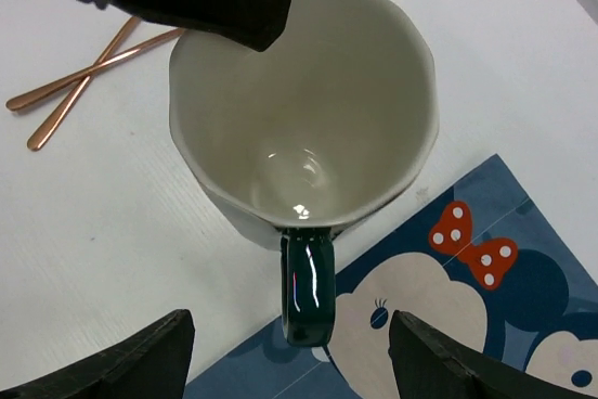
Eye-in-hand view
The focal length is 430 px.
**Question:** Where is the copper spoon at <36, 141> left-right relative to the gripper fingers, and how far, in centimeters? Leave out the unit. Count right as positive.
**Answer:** -20.6

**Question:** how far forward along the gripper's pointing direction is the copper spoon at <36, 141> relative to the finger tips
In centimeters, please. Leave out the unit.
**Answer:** 21.2

